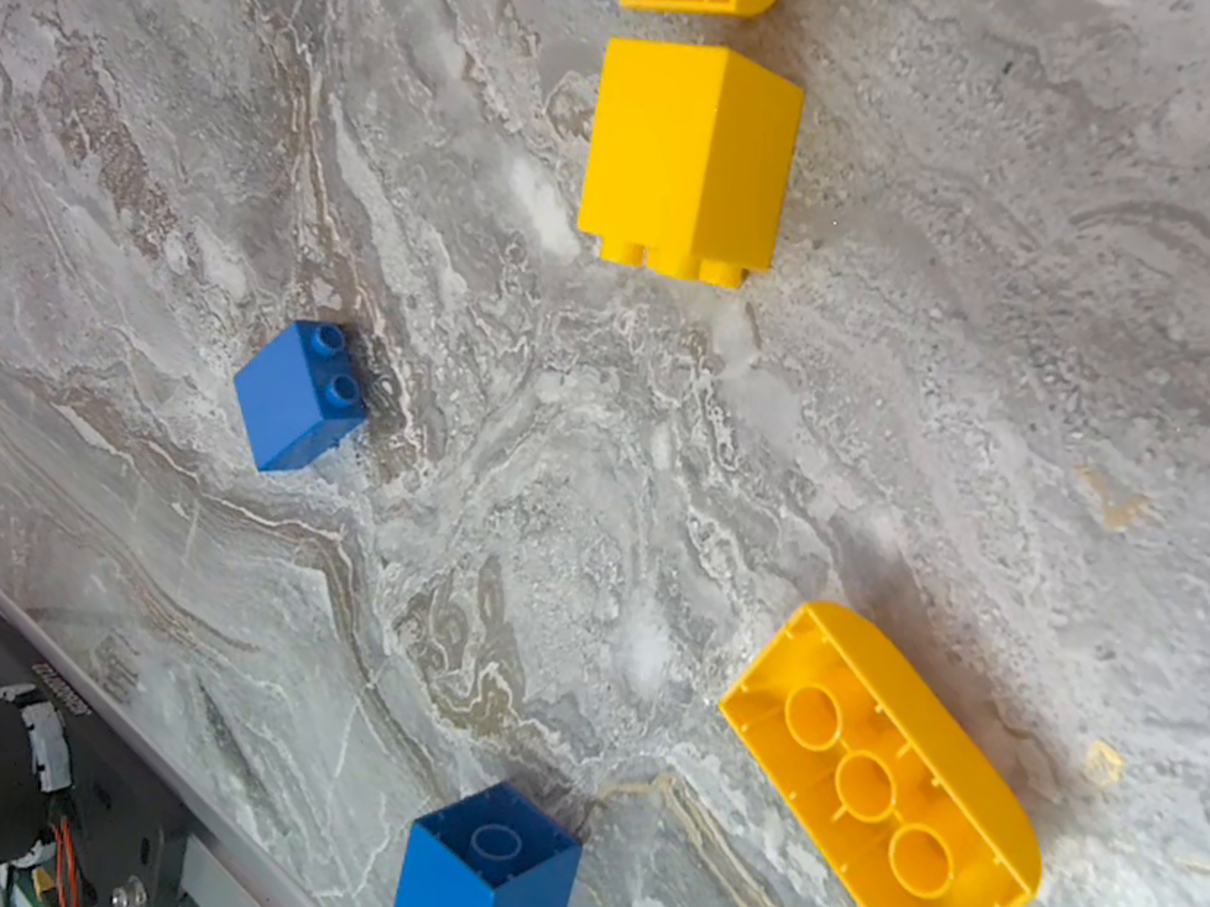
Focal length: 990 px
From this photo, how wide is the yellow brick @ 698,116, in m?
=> 0.043 m.
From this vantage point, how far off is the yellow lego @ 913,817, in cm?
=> 19.1 cm.
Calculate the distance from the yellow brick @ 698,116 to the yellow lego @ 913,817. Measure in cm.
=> 13.6 cm.
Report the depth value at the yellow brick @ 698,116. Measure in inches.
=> 7.8 in.
